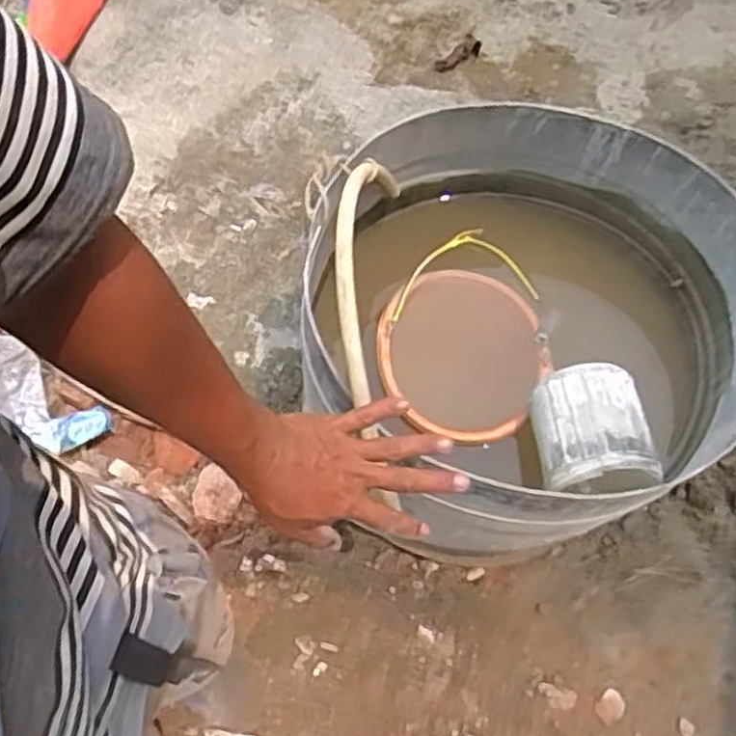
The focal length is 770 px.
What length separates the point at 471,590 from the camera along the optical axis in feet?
4.088

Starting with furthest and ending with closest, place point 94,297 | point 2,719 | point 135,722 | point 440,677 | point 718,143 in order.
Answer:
point 718,143
point 440,677
point 135,722
point 94,297
point 2,719

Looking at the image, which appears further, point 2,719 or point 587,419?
point 587,419

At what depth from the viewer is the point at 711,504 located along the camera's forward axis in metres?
1.262

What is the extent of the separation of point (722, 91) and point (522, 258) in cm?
67.3

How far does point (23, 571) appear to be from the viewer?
1.087 ft

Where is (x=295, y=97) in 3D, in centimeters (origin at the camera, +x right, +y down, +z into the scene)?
(-14.6, -54.1, 155.2)

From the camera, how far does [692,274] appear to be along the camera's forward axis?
3.719 feet

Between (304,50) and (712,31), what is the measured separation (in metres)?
0.841

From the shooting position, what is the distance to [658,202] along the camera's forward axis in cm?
112.4

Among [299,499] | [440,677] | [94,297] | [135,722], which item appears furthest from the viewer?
[440,677]

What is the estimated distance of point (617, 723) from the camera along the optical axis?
117.2 cm

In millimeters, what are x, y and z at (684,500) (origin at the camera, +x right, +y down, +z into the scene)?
(507, 213, 1269)

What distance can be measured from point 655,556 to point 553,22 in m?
1.107

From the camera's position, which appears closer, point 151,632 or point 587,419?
point 151,632

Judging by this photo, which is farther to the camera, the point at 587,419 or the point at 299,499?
the point at 587,419

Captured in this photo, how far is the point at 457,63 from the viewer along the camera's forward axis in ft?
5.313

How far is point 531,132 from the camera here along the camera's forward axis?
3.591 feet

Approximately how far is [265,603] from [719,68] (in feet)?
4.531

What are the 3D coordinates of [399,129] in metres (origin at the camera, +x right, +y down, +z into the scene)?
(0.042, -0.319, 1.044)

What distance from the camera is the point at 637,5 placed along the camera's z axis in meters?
1.661

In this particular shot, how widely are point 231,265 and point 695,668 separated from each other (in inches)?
40.09

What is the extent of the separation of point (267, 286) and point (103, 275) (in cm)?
104.0
